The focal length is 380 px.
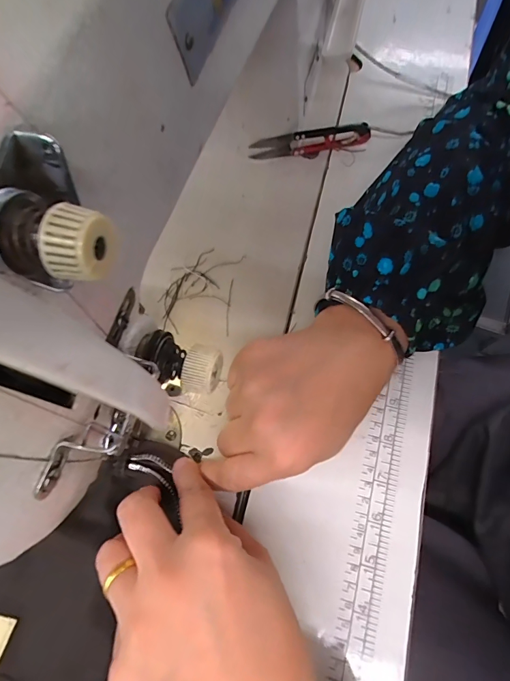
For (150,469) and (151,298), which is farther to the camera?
(151,298)

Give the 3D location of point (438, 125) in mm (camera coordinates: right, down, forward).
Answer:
(127, -149, 265)

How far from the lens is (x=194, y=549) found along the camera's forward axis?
17.7 centimetres

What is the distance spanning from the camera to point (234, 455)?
222 mm

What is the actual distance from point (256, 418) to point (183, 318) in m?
0.13

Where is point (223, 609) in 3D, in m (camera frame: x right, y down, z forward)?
(-0.014, 0.119, 0.170)

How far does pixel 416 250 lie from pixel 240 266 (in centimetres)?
14.3

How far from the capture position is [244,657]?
0.17 m

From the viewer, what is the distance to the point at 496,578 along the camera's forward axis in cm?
34.4

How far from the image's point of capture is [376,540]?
243 millimetres

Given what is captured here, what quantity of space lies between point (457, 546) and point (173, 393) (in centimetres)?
30.7

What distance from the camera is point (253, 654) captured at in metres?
0.17

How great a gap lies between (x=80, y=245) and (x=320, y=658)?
264 mm

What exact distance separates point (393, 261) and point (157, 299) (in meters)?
0.18

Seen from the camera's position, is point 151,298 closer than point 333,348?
No

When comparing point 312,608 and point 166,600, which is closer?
point 166,600

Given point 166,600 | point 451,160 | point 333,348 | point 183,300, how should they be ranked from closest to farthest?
point 166,600, point 333,348, point 451,160, point 183,300

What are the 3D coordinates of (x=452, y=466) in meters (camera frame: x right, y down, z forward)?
(0.202, 0.129, 0.393)

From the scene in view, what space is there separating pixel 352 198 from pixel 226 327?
0.15m

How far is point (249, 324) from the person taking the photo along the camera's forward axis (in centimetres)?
29.7

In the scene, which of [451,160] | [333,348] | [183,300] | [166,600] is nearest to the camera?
[166,600]

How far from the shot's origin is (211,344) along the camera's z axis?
0.29m

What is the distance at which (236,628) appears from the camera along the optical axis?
6.62 inches
